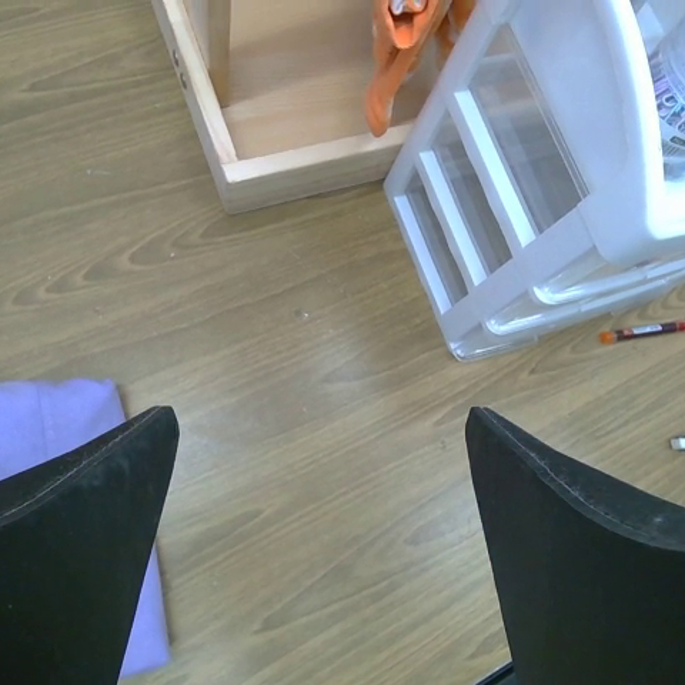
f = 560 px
Q1. Were the white pen at pixel (684, 443) exchanged with an item placed at the very middle of the picture, in which direction, right or left, would the item be carried?
A1. Right

Q2. Which side of the white pen at pixel (684, 443) would you tap to send it toward the middle of the picture, right or left?
A2. Right

